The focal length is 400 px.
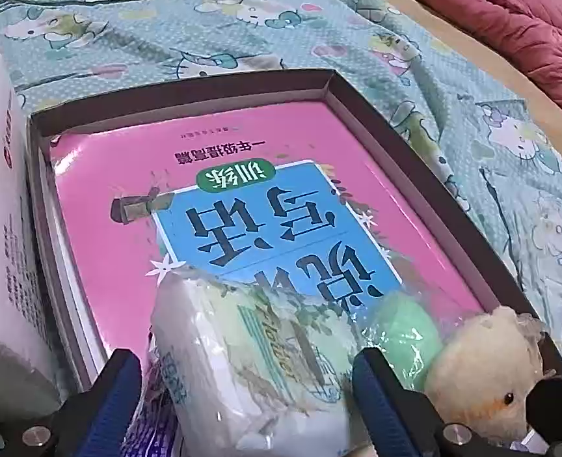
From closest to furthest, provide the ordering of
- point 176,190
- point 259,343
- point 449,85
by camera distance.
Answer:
point 259,343 < point 176,190 < point 449,85

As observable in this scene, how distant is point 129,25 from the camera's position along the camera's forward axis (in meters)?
0.336

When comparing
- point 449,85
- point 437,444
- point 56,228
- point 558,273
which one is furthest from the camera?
point 449,85

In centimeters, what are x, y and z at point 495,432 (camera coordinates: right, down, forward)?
(8.1, 7.3, 11.8)

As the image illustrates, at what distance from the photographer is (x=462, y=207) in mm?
234

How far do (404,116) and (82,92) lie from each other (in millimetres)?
256

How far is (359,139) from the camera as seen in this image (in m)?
0.292

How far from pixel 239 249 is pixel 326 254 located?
49mm

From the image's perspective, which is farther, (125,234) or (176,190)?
(176,190)

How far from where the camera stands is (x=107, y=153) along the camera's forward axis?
0.219 metres

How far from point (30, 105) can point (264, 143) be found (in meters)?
0.179

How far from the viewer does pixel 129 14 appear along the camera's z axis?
35.6 centimetres

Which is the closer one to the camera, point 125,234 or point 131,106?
point 125,234

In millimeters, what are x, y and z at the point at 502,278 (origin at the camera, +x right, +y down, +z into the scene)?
(136, 29, 216)

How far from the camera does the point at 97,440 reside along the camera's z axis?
0.072 m

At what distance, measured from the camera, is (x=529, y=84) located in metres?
0.523

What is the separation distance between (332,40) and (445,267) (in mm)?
279

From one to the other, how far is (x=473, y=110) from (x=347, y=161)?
0.624 ft

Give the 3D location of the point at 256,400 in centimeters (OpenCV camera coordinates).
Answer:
(-0.5, 4.1, 8.9)

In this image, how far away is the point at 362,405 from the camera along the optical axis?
103 mm

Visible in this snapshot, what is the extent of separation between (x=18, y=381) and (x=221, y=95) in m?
0.219

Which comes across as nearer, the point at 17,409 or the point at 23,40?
the point at 17,409

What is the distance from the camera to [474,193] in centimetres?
30.0
